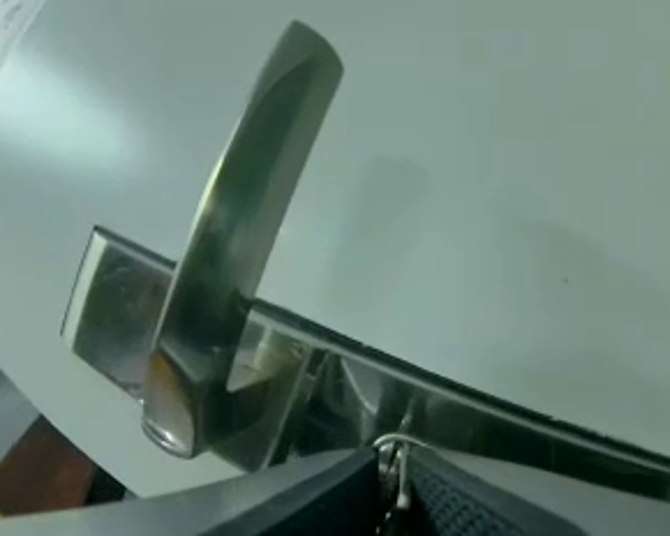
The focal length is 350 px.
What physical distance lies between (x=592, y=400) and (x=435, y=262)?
0.09m

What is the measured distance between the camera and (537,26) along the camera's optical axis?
14.0 cm

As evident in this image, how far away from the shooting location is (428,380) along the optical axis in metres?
0.13

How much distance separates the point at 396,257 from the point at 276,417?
0.08 meters

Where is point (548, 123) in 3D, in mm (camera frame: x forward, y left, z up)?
(133, -93, 66)

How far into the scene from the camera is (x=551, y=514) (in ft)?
0.17

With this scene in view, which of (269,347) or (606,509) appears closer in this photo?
(606,509)

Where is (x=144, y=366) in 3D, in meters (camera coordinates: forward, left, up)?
(0.156, 0.092, -0.045)

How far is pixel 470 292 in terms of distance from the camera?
13.1cm

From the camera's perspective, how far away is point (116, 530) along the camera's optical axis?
51 millimetres

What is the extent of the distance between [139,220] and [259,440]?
0.407 feet

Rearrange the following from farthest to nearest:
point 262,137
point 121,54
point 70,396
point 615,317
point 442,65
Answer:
point 121,54 → point 70,396 → point 442,65 → point 615,317 → point 262,137

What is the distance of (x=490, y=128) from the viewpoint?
0.455ft

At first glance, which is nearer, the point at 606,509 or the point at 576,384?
the point at 606,509

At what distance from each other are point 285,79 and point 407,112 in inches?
3.01

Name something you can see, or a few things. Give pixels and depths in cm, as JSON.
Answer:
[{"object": "lever handle", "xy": [243, 225], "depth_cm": 9.4}, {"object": "lock plate", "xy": [444, 412], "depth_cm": 12.2}, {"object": "small metal key", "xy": [396, 509], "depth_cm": 9.0}]

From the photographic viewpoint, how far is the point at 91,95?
0.20m

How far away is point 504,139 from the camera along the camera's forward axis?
0.14 meters
